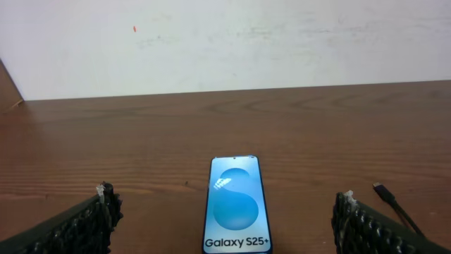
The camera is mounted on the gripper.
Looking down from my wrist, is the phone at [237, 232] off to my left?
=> No.
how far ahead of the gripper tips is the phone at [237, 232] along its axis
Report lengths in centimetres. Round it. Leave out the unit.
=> 11
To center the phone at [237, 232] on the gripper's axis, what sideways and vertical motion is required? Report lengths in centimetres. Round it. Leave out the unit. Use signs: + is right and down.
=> [1, 14]
